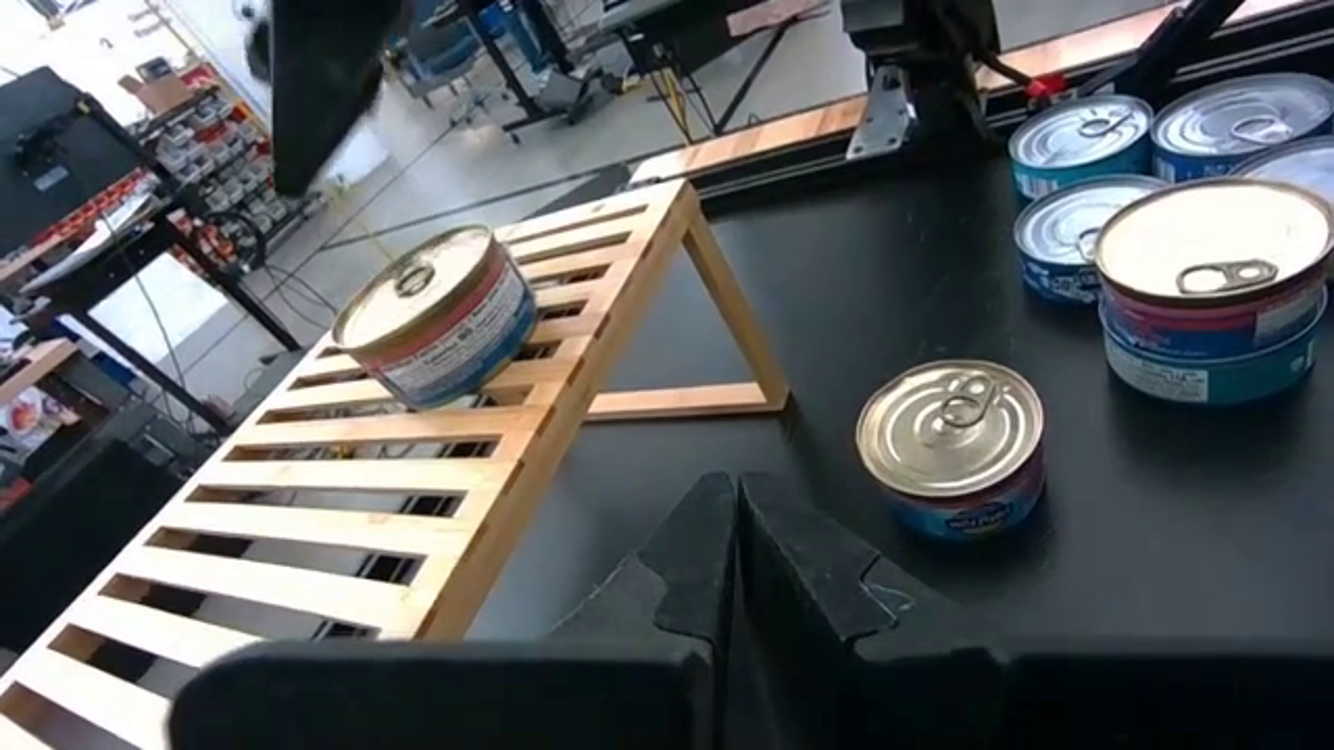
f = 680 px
The real width of the silver-lidded can @ (951,419) is roughly 8 cm.
Of the blue-labelled can @ (1080,142) and the silver-lidded can @ (951,419), nearest the camera position is the silver-lidded can.
